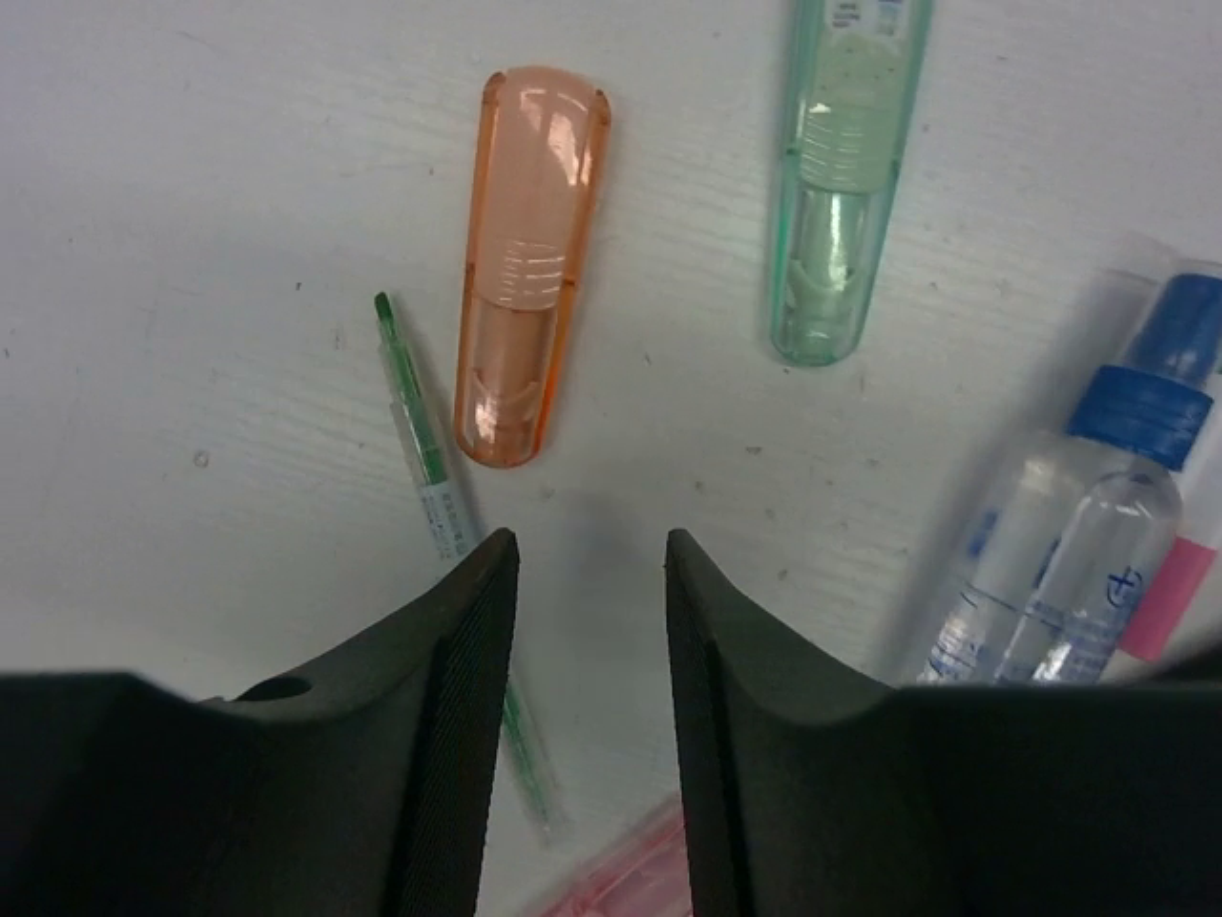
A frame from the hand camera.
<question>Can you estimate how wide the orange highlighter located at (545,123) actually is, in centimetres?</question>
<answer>Maybe 2.4 centimetres.</answer>
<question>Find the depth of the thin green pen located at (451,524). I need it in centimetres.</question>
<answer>Somewhere near 18.1 centimetres.</answer>
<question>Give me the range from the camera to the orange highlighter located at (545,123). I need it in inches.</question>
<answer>Approximately 6.0 inches.</answer>
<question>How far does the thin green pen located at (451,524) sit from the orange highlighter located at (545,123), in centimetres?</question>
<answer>My estimate is 9.3 centimetres.</answer>
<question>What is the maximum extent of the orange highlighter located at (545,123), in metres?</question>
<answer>Somewhere around 0.085 metres.</answer>
